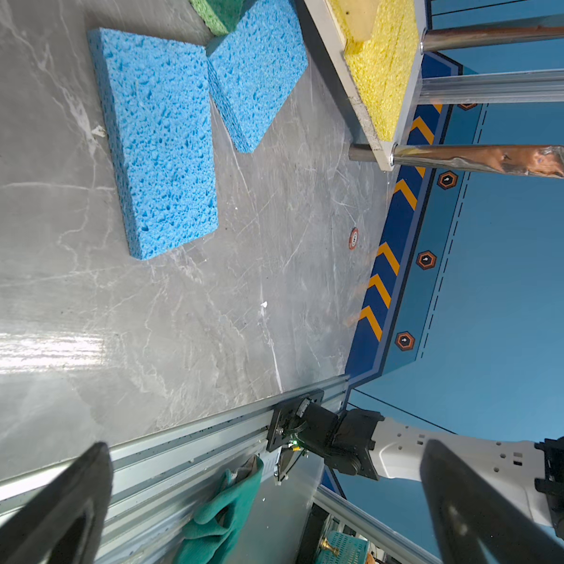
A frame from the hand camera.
How much farther forward along the gripper's pointing direction is the yellow sponge at (x=381, y=57) than the fingertips, in mm?
296 millimeters
Relative to the gripper, how far over to the left or right is the yellow sponge at (x=381, y=57), in mm?
Right by 113 millimeters
from the fingertips, is the bright sponge at (x=151, y=74) under 400 millimeters away
Yes
